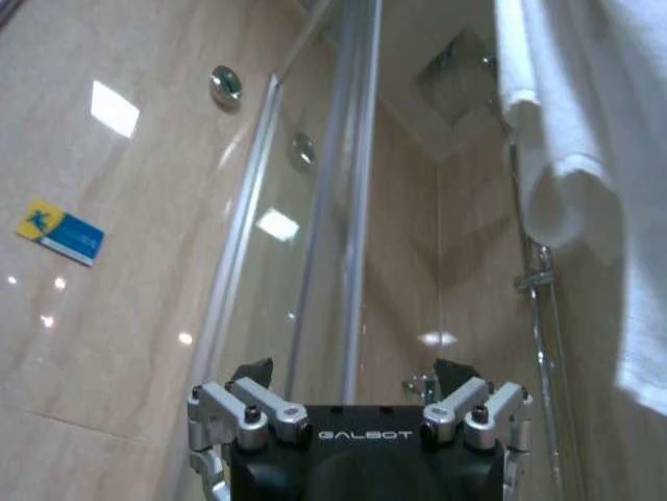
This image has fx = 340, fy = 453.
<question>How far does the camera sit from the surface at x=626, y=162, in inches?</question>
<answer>12.8 inches</answer>
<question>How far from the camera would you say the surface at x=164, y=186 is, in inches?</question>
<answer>30.2 inches</answer>
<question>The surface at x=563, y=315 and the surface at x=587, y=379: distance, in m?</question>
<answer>0.139 meters</answer>
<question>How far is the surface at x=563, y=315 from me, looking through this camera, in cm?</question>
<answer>94.7 centimeters</answer>
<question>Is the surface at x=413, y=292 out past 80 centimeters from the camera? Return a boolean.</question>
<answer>True</answer>
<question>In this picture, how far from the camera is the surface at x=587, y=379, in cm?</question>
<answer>85.9 centimeters</answer>
